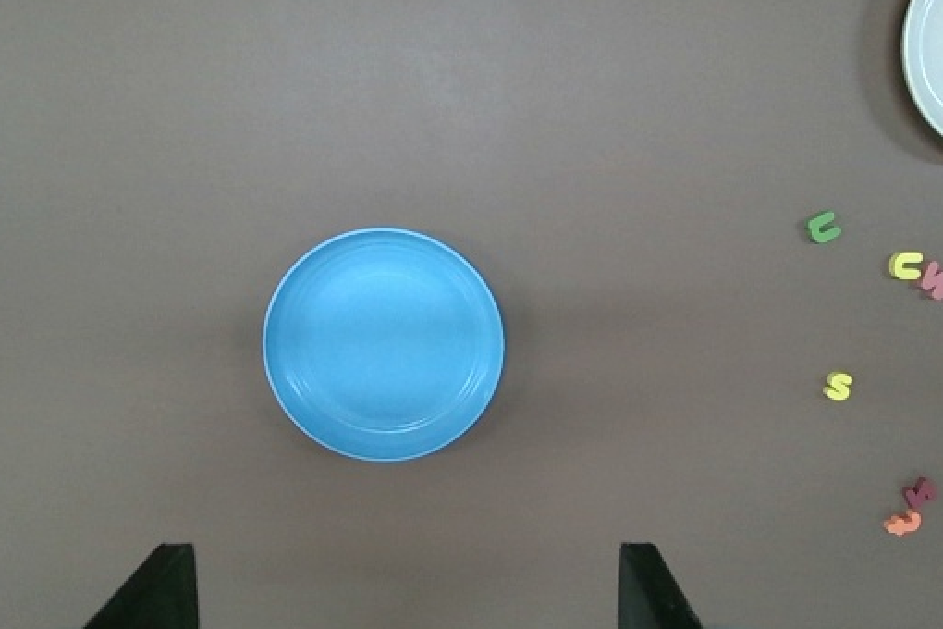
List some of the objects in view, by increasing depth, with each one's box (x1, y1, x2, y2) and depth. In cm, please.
blue plate: [263, 228, 505, 461], 60.9 cm
yellow letter: [889, 252, 923, 281], 61.1 cm
yellow letter: [823, 372, 852, 401], 62.9 cm
orange letter: [884, 511, 921, 536], 65.3 cm

